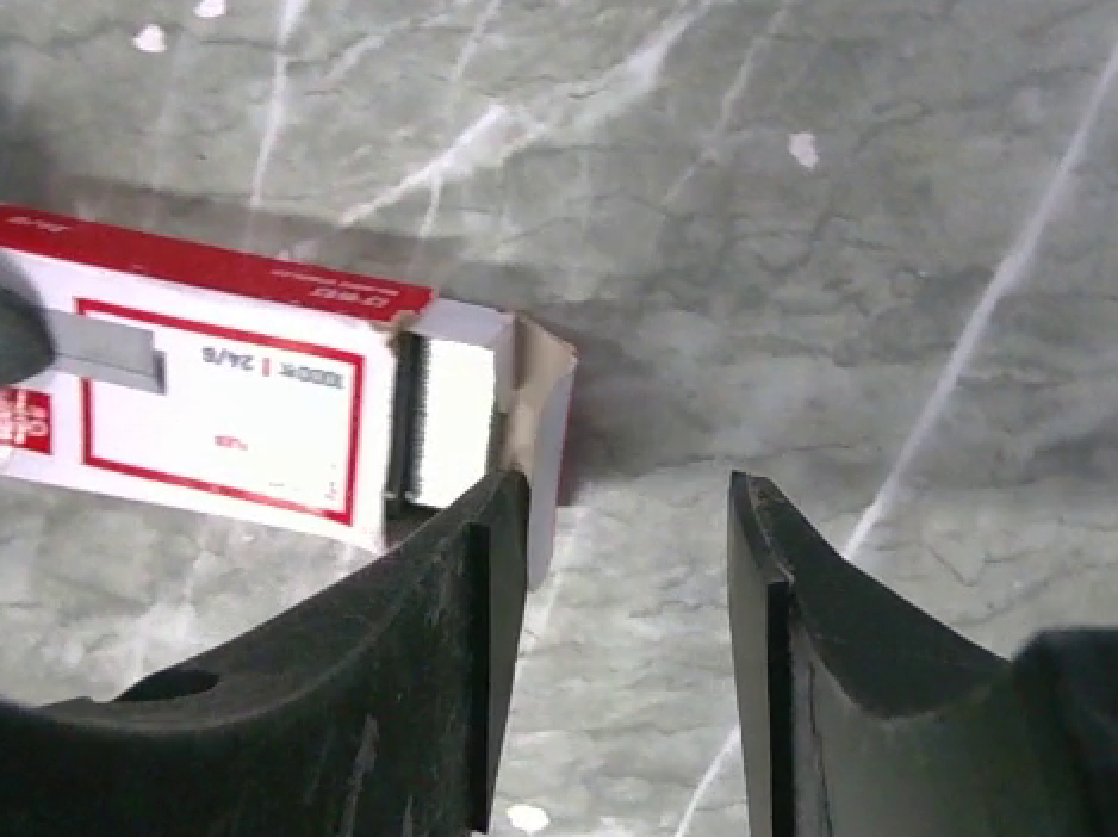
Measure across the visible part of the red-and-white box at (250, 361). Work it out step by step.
True size ~ 3.9 cm
Edge pixels: (218, 514), (272, 258)
Size in pixels = sqrt((272 - 218)**2 + (514 - 258)**2) = 262 px
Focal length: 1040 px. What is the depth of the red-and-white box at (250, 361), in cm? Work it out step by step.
Distance = focal length * true size / size in pixels = 1040 * 3.9 / 262 = 15.5 cm
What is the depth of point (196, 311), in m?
0.143
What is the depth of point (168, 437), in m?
0.150
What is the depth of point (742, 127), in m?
0.143
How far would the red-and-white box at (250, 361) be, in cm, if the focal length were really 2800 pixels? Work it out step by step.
Distance = focal length * true size / size in pixels = 2800 * 3.9 / 262 = 41.7 cm
